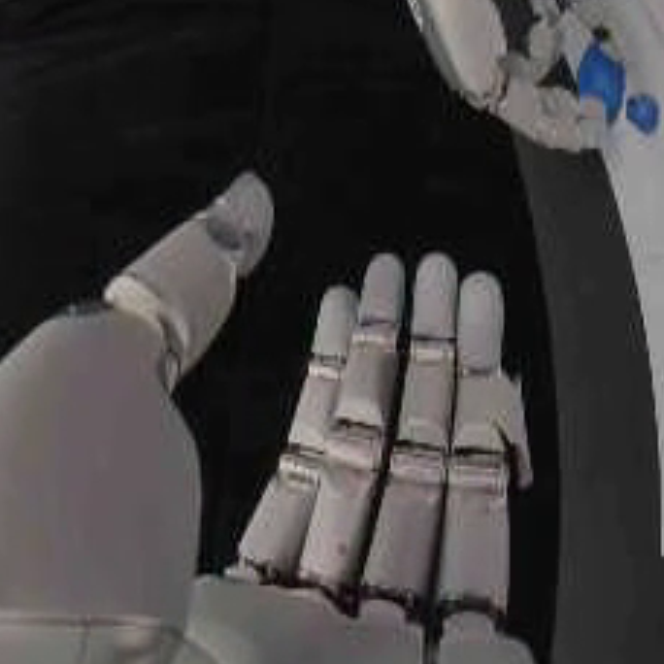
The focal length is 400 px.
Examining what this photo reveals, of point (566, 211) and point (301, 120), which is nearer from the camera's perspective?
point (566, 211)

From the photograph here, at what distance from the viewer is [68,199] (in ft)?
2.525

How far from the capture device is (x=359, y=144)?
2.551 ft

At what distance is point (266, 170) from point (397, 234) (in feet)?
0.909

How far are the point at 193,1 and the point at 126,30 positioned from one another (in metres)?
0.220

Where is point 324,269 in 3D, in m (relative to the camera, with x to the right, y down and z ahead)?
(-0.012, -0.087, 0.694)

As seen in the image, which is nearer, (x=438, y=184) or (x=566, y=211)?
(x=566, y=211)

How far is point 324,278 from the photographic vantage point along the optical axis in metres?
0.685

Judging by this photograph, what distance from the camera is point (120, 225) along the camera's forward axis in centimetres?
73.9

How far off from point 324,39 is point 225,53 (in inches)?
9.85

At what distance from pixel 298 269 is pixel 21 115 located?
0.994 m

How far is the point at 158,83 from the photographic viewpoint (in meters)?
0.877

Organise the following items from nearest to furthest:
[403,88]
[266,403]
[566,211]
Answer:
[566,211], [266,403], [403,88]

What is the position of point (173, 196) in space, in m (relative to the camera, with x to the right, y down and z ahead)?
(-0.319, -0.230, 0.758)

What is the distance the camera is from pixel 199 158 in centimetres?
78.6

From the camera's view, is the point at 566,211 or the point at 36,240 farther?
the point at 36,240

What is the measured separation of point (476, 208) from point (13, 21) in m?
1.723

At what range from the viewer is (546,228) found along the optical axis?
39.9 centimetres

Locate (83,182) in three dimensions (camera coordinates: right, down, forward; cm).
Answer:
(-57.0, -29.7, 78.4)

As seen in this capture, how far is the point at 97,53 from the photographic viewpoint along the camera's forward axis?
95.0 centimetres

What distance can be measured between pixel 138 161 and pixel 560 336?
2.754 ft

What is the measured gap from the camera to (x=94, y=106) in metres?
0.870

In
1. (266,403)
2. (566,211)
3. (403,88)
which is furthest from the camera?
(403,88)
